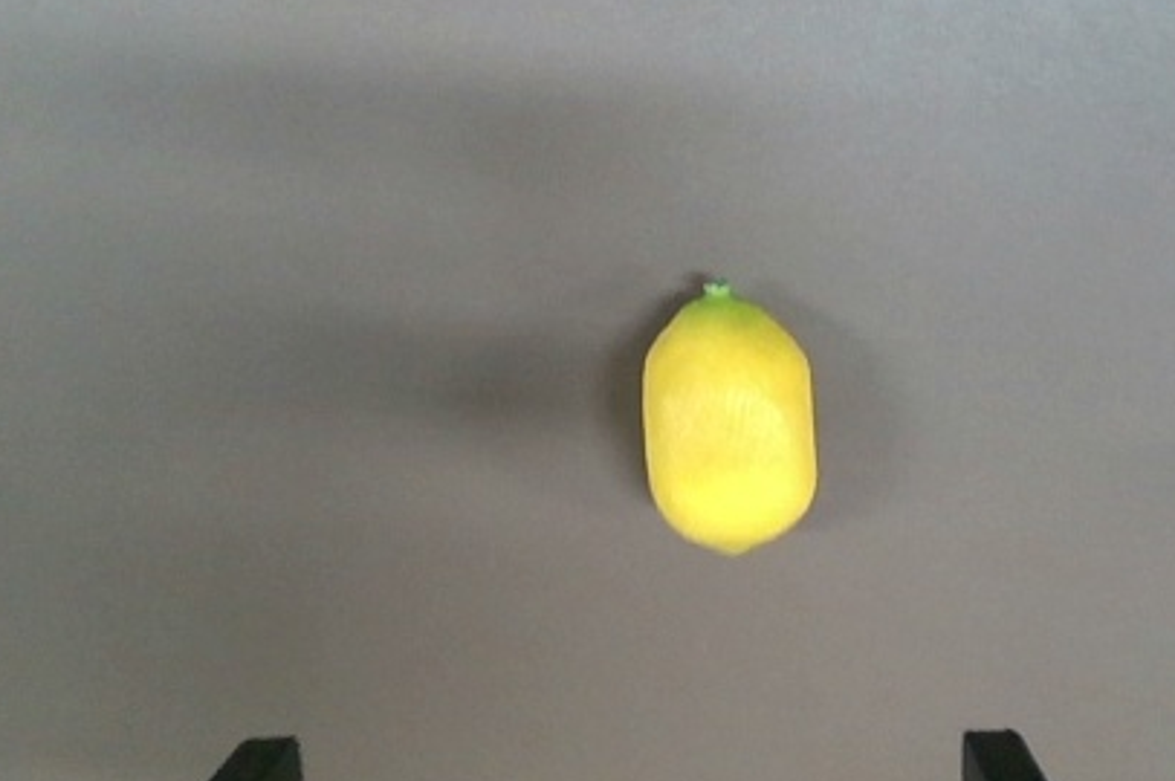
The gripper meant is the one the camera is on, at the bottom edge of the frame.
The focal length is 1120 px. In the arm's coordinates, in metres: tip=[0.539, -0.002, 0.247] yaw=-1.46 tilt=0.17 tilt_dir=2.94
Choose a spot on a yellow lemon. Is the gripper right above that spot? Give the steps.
Yellow lemon: at (733, 464)
Where the gripper would land: (701, 365)
Gap right in the picture ≈ 0.011 m
Gap up in the picture ≈ -0.029 m
Picture right, in the arm's axes = (cos(yaw), sin(yaw)) = (cos(-1.46), sin(-1.46)) = (0.111, -0.994)
Picture up, in the arm's axes = (-sin(yaw), cos(yaw)) = (0.994, 0.111)
Move = gap right × picture right + gap up × picture up = 0.011 × (0.111, -0.994) + (-0.029) × (0.994, 0.111) = (-0.028, -0.014) m
Goal = tip + move = (0.539, -0.002) + (-0.028, -0.014) = (0.511, -0.016) m
Length of the move = √((-0.028)² + (-0.014)²) = 0.031 m
Lined up (within 0.02 m)? 0.031 ≥ 0.02, so no
